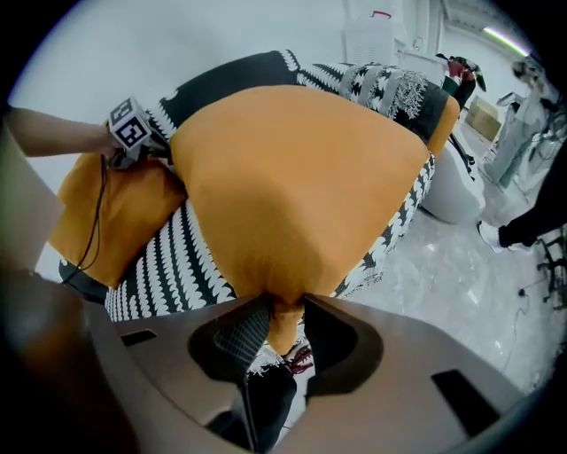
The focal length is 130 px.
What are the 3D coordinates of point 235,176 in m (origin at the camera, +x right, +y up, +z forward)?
(-0.050, 0.053, 0.126)

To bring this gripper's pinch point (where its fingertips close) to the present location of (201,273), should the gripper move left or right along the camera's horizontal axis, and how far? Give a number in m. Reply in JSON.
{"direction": "left", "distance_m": 0.147}

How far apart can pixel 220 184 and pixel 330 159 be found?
0.376ft

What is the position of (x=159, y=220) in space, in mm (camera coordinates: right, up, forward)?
(-361, 26, 306)

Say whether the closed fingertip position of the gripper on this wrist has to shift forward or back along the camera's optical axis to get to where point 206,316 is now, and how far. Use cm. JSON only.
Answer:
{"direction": "back", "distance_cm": 4.4}

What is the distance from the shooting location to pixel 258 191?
0.122 meters

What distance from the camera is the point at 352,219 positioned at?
11.9 cm

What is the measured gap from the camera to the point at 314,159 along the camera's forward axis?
0.383 ft

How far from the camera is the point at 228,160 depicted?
0.429ft

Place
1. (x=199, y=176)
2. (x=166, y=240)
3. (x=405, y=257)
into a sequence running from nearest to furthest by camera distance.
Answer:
(x=199, y=176) → (x=166, y=240) → (x=405, y=257)

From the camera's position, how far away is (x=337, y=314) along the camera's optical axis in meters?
0.069

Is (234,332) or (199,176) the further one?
(199,176)

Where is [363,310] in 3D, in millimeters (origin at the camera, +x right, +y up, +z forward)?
(49, -50, 68)

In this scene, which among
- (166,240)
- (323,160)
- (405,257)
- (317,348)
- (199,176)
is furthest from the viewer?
(405,257)

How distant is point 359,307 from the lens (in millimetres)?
74

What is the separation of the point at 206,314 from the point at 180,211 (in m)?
0.375

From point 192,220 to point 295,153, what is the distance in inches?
11.49

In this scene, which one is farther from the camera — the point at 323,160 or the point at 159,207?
the point at 159,207

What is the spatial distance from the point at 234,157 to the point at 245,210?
63 mm

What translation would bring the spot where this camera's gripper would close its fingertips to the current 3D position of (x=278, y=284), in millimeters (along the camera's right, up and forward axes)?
(2, 6, 3)

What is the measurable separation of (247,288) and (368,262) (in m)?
0.179

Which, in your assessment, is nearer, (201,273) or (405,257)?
(201,273)

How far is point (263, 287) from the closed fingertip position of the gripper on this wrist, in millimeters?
13

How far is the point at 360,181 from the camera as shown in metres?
0.116

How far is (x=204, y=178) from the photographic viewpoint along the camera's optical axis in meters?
0.139

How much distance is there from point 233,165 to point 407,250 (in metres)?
0.687

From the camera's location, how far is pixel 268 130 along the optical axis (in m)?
0.130
